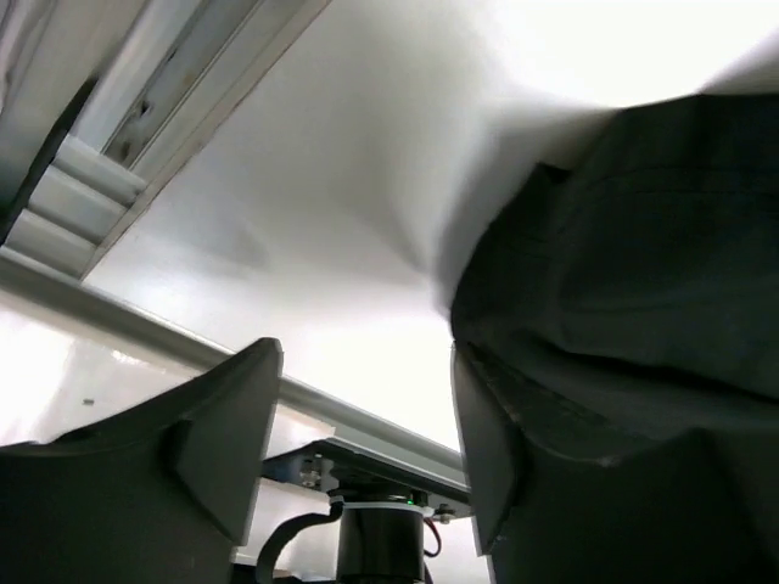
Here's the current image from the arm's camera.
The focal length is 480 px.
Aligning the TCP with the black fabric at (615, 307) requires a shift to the right.
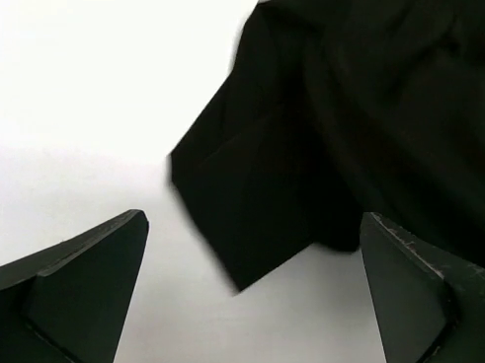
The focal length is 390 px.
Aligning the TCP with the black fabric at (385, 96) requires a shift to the right.
